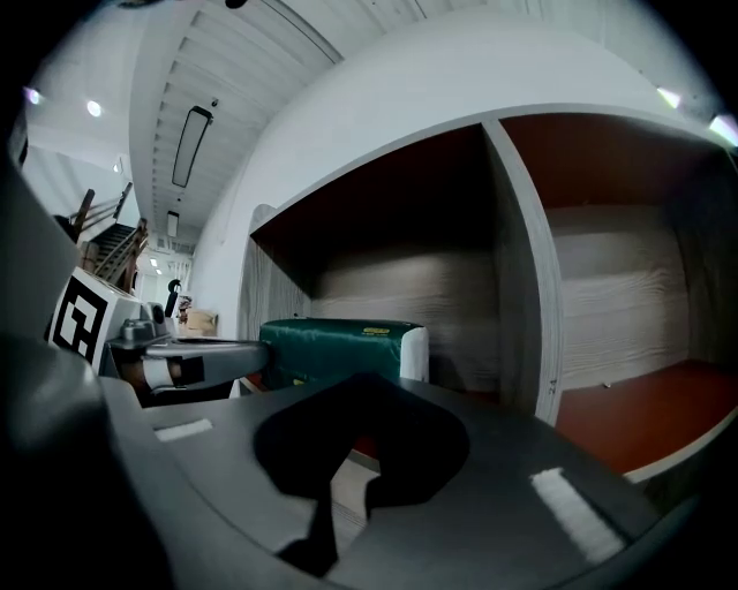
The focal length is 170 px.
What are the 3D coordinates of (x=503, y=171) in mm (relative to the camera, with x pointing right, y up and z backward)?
(72, 64, -69)

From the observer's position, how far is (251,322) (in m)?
0.22

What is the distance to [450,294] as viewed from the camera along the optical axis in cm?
19.6

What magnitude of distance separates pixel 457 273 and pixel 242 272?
0.29m

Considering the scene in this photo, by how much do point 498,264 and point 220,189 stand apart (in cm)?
315.7

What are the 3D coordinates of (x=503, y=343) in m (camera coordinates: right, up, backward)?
(0.127, -0.052, -0.137)

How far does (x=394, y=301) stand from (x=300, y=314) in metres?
0.17

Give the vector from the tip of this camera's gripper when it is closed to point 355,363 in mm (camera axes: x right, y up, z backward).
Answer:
(-2, 2, -6)

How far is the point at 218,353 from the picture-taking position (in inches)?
3.53

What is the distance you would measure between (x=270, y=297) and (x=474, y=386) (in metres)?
0.31

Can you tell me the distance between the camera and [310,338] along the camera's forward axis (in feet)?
0.43

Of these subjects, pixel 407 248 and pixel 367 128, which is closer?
pixel 407 248

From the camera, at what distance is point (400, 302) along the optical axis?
0.23 m

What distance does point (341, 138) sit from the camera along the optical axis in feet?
1.21

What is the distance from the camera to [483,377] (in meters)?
0.16

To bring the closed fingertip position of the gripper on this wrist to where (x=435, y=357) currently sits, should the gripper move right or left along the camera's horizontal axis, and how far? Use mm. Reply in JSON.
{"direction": "right", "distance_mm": 86}

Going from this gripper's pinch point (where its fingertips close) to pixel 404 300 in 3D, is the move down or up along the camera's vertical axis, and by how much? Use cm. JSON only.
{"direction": "up", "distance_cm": 3.8}

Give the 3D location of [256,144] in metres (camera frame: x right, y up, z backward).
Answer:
(-0.986, 1.263, -1.088)

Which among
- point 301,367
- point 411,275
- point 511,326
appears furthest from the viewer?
point 411,275

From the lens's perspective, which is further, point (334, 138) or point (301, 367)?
point (334, 138)

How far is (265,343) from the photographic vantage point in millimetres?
139

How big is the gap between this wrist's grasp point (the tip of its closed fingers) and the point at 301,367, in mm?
54

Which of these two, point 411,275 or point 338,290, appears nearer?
point 411,275

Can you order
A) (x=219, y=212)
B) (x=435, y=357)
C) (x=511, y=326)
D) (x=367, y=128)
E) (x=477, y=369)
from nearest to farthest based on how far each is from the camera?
(x=511, y=326)
(x=477, y=369)
(x=435, y=357)
(x=367, y=128)
(x=219, y=212)

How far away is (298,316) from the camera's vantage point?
0.29 metres

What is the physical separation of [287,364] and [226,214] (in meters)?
1.49

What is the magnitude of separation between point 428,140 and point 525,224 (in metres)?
0.08
